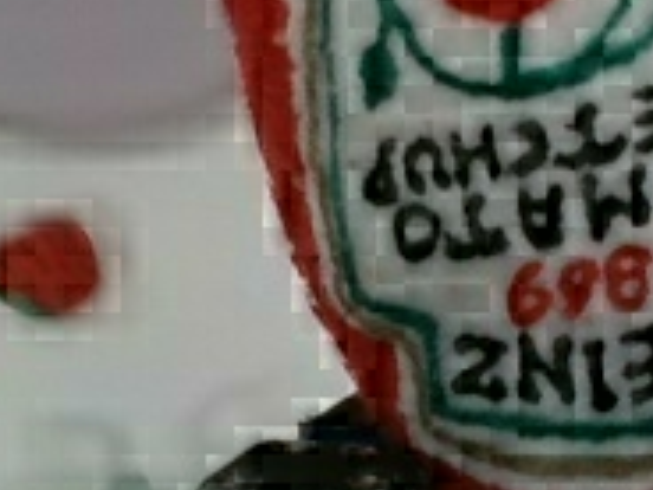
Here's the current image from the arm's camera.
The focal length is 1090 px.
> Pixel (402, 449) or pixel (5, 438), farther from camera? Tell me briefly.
Probably pixel (5, 438).
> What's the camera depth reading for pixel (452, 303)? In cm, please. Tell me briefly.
About 14.3 cm.
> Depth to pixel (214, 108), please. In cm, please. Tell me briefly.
Approximately 44.3 cm.
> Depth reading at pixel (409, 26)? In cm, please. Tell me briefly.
14.4 cm or so.
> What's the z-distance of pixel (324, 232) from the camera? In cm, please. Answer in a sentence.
Its depth is about 14.5 cm.
